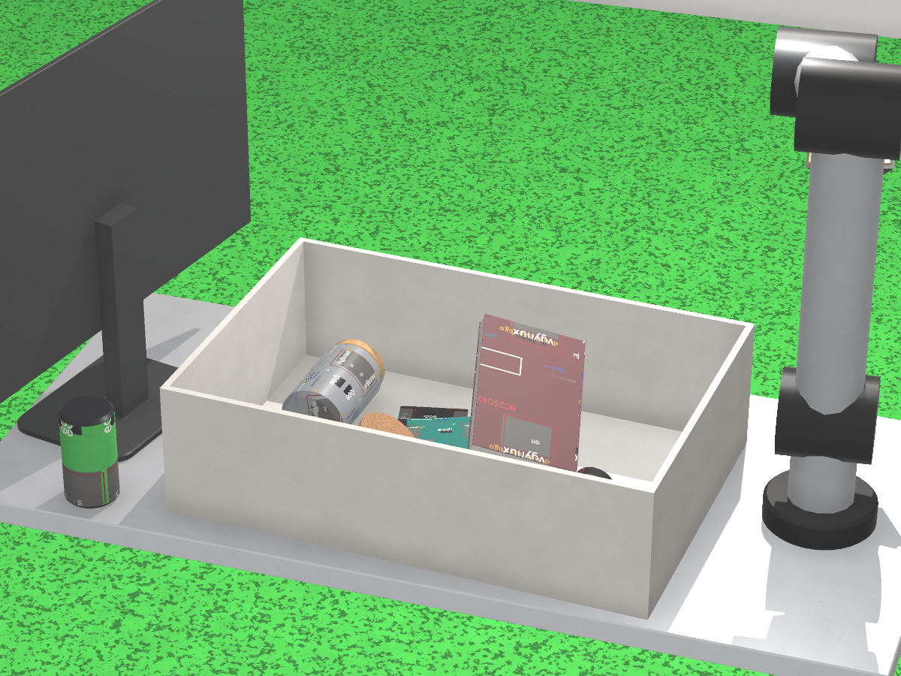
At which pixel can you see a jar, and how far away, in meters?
(339, 383), 3.426 meters

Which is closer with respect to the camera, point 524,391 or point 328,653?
point 524,391

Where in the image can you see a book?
(527, 394)

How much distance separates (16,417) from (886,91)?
2.546 metres

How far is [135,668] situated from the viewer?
14.640 ft

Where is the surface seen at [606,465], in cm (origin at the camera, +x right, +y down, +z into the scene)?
(19.0, 15.5, 341.2)

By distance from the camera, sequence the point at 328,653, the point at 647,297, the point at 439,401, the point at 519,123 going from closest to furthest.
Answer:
the point at 439,401, the point at 328,653, the point at 647,297, the point at 519,123

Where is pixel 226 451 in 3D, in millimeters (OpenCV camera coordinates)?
(-260, 132, 3250)

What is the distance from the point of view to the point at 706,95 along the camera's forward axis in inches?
249.12

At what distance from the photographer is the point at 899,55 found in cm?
651.7

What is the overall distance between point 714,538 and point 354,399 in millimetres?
482

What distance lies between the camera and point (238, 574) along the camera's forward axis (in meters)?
4.687

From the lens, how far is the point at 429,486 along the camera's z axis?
316.4 cm

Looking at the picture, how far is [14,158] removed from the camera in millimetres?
3191

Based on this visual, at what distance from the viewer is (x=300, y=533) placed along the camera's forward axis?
3267 millimetres

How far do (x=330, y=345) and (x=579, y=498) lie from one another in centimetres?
62.4

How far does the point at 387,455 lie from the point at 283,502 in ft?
0.531

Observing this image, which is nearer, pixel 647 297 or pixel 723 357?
pixel 723 357

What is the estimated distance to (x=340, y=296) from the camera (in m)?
3.574
